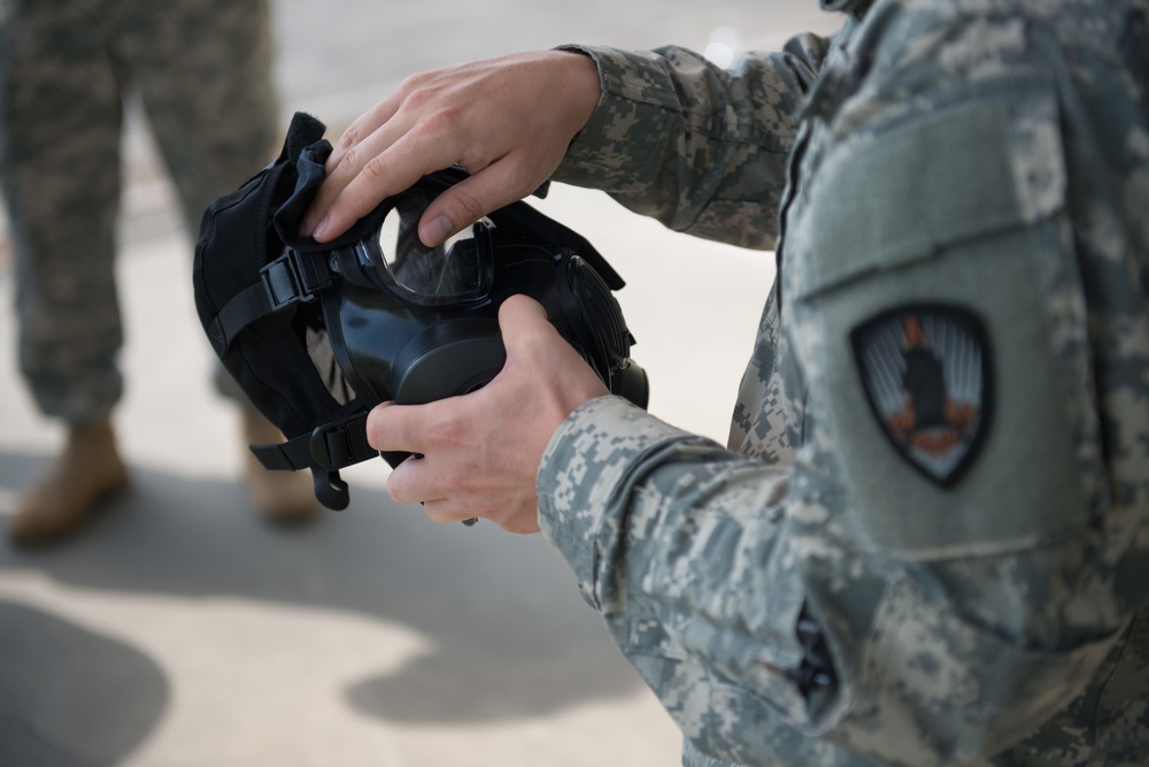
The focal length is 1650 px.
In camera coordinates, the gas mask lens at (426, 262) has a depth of 1069 millimetres.
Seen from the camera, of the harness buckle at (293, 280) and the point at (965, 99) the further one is the harness buckle at (293, 280).
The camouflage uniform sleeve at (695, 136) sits 1129 millimetres from the camera.
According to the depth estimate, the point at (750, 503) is 819 millimetres from the camera.
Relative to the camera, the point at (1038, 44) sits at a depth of 727 millimetres.
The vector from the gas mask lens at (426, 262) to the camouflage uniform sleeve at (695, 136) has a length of 209 millimetres.
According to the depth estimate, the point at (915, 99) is 729 millimetres from the camera.
